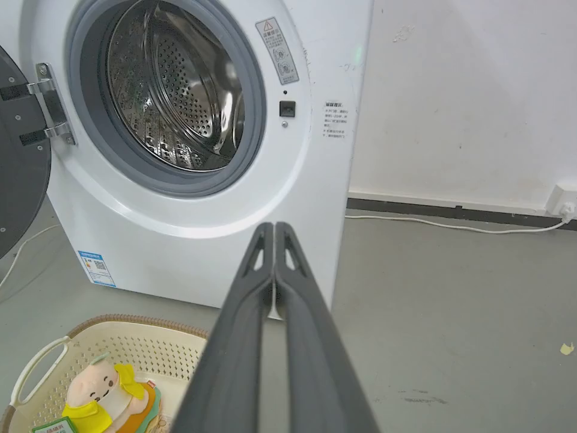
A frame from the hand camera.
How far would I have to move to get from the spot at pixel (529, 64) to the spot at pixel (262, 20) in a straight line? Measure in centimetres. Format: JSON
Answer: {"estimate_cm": 77.0}
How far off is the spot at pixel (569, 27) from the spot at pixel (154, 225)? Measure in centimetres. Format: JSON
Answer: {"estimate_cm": 105.5}
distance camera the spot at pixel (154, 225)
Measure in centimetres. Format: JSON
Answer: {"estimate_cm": 56.7}
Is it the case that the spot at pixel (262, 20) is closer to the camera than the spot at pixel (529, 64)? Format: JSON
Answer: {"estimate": true}
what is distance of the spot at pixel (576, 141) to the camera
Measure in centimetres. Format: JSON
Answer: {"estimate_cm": 83.5}
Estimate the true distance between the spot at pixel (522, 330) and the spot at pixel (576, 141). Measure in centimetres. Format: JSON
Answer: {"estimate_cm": 56.2}
